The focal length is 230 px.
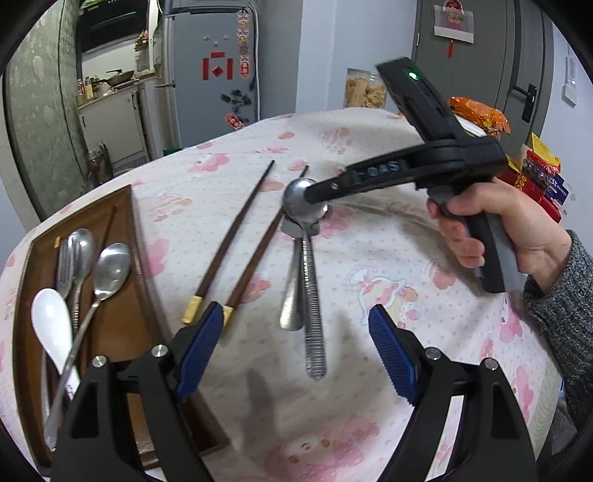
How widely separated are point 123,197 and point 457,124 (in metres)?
0.34

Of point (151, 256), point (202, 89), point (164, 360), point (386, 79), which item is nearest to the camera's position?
point (164, 360)

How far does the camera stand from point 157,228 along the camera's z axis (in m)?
0.20

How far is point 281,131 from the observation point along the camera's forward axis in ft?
1.32

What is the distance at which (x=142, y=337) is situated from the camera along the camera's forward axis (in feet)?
0.38

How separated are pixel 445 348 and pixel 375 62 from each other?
1252mm

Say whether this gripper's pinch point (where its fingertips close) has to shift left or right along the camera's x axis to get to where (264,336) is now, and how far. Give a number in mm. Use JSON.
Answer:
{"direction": "left", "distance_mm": 19}

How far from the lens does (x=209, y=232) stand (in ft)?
0.67

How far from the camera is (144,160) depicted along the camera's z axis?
63.64 inches

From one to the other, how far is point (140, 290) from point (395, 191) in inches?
11.66

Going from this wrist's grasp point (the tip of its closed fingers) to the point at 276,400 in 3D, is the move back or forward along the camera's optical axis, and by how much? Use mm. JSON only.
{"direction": "back", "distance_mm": 21}

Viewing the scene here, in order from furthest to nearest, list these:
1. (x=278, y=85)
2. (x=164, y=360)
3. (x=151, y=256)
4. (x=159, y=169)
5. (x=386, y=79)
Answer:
1. (x=278, y=85)
2. (x=159, y=169)
3. (x=151, y=256)
4. (x=386, y=79)
5. (x=164, y=360)

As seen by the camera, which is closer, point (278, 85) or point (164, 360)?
point (164, 360)

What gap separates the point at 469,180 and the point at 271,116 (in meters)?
0.97

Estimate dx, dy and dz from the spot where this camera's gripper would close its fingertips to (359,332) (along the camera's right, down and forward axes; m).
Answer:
(0.045, 0.024, 0.012)

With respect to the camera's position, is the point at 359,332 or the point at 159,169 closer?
the point at 359,332

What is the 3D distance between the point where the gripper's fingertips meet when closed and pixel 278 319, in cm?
2.5

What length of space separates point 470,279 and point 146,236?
0.33 metres

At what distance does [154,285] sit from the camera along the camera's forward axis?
15.7cm

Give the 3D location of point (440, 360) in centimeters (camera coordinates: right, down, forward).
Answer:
(5.4, 4.3, 6.4)

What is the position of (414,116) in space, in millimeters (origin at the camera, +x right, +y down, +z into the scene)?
(89, -96, 133)

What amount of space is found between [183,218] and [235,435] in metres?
0.20

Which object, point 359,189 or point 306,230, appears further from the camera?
point 306,230

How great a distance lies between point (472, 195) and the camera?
0.12 m

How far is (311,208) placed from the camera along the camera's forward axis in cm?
19.8

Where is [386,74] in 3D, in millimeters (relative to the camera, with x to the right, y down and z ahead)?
(69, -128, 125)

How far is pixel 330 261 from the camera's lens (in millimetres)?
187
